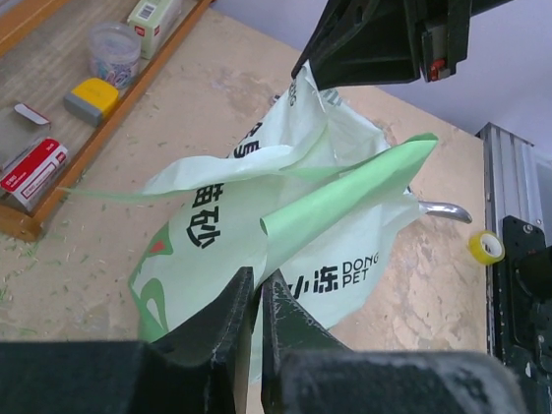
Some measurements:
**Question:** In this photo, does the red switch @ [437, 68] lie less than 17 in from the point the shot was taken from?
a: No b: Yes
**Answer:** b

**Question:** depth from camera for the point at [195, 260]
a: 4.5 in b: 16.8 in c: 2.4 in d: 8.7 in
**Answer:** d

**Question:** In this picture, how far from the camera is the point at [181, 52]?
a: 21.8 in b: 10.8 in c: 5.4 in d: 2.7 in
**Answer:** a

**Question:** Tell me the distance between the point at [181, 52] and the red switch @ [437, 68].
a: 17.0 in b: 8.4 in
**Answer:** a

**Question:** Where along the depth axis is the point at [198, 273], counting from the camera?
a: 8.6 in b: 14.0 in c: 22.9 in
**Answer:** a

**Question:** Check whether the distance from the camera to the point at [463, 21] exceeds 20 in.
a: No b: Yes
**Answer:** a

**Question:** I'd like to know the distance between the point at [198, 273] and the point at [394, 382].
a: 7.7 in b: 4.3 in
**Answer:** a

